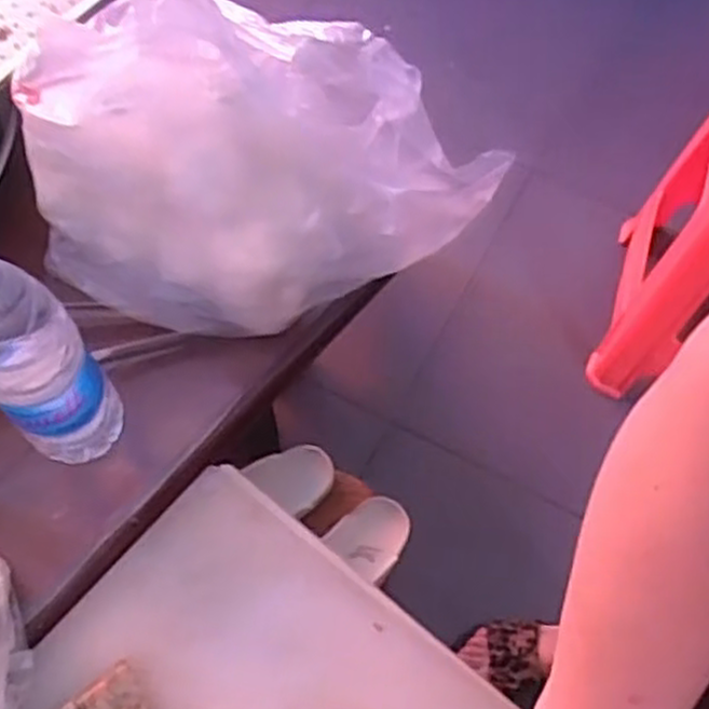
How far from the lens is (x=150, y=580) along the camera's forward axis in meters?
0.57

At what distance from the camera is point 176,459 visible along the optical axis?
604 mm

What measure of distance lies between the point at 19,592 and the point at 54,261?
23.6 centimetres

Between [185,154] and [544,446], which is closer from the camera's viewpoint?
[185,154]

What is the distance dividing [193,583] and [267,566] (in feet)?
0.16

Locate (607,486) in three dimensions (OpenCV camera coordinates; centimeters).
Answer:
(9.8, 5.1, 32.8)

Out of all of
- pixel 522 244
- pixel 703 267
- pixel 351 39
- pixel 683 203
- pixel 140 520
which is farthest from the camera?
pixel 522 244

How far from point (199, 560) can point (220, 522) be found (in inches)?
1.16

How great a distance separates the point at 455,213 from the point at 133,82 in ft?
0.81

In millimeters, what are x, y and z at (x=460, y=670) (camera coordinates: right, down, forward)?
(70, 208, 559)

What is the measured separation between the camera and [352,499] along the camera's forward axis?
42.11 inches

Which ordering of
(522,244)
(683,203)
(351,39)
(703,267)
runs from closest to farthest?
1. (351,39)
2. (703,267)
3. (683,203)
4. (522,244)

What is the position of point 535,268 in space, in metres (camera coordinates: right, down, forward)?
(0.393, -0.187, 1.861)

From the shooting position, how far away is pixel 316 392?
1.52 m

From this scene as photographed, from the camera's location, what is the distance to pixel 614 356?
1410mm

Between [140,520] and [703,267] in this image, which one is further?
[703,267]

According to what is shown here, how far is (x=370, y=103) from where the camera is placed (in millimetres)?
505

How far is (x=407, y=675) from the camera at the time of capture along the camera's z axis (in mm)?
553

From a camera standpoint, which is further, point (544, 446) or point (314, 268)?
point (544, 446)

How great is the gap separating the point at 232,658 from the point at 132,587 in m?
0.08

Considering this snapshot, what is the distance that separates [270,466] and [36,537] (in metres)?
0.47

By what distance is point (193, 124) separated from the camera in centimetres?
53.1

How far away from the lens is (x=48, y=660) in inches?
21.57
